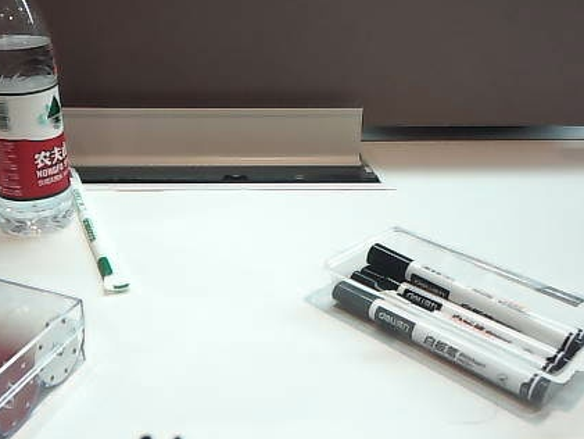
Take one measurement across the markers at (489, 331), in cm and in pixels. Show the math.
True span: about 13.4 cm
Edges: (358, 271), (561, 365)
Span in the image = sqrt((561 - 358)^2 + (365 - 271)^2) = 224 px
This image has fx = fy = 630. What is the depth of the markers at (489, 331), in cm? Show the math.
Depth = focal length * true span / span in the image = 630 * 13.4 / 224 = 37.7 cm
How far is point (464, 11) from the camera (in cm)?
69.2
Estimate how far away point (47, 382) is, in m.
0.349
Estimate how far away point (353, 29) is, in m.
0.698
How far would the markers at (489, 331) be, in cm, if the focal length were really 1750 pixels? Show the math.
Depth = focal length * true span / span in the image = 1750 * 13.4 / 224 = 104.7 cm
